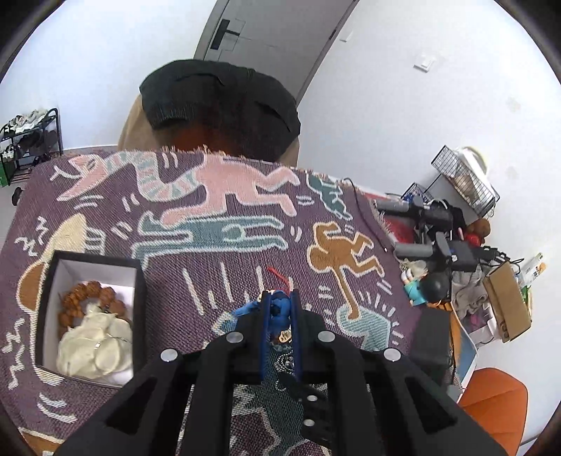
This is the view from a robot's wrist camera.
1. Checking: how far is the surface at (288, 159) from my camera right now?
I'd say 61.0 cm.
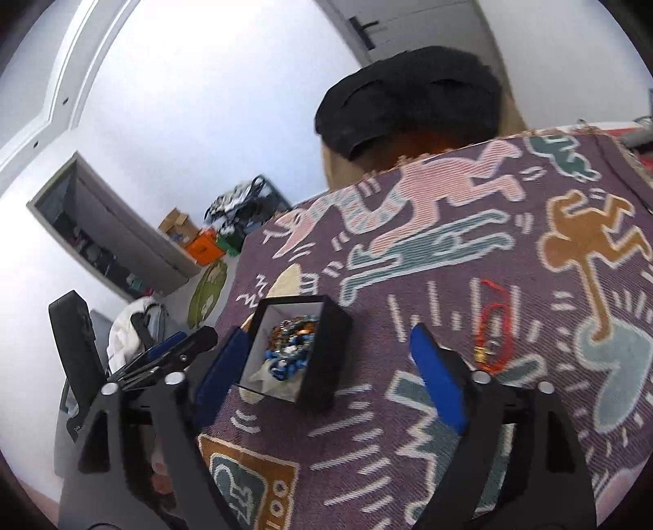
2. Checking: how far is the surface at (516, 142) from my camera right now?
I'd say 27.8 cm.
